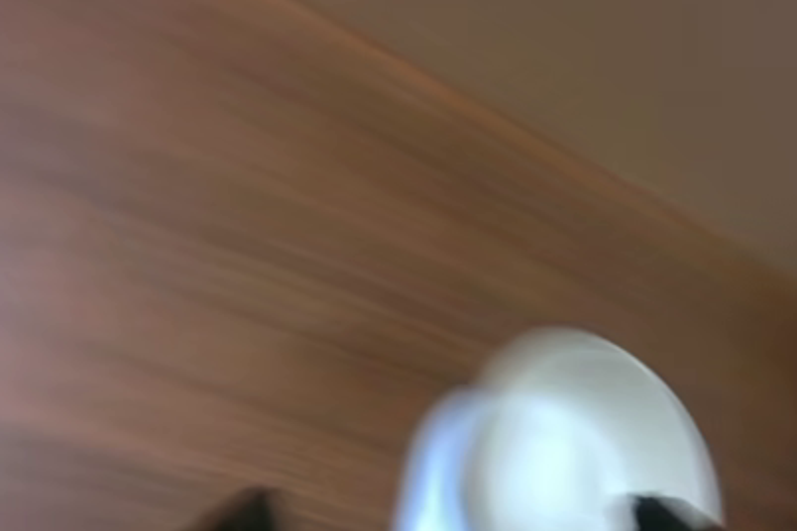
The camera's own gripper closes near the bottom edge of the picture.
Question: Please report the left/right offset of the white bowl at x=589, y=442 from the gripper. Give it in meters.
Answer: For the white bowl at x=589, y=442: 0.082 m right.

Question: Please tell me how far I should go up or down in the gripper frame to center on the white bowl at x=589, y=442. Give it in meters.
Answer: Shift 0.208 m down.

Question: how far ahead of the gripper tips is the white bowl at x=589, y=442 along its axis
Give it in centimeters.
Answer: Close to 28.0 cm.

